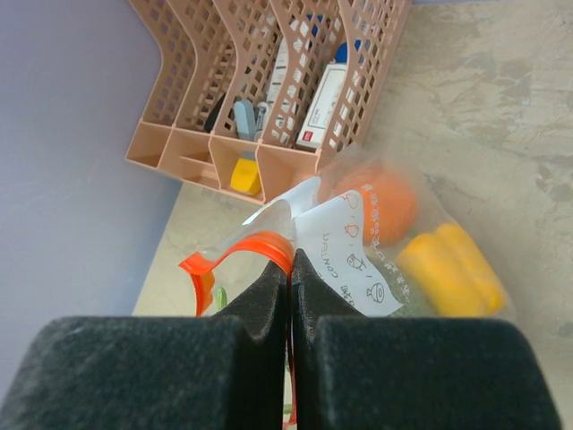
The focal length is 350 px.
Query: How far does the spot at pixel (131, 296) sit from the spot at pixel (254, 31) (centimeters)? A rough figure will do.
Result: 47 cm
Query: By how much does the camera's distance to the spot at pixel (112, 167) exceed its distance to the spot at pixel (471, 208) (centimeters)? A rough figure will do.
Result: 17 cm
Query: How far does the camera sit from the spot at pixel (134, 111) (centimeters)? A rough figure will do.
Result: 54 cm
Query: Which one is closer up, the spot at pixel (492, 107) or the spot at pixel (200, 124)?
Result: The spot at pixel (492, 107)
Query: distance from camera to the spot at pixel (254, 31) (centimeters)? A rough figure will do.
Result: 47 cm
Query: What's the camera's distance to the spot at pixel (131, 296) (centimeters)? A rough figure will do.
Result: 61 cm
Query: Now find how far the spot at pixel (471, 208) is from the spot at pixel (112, 167). Use centimeters. A rough figure will do.
Result: 49 cm
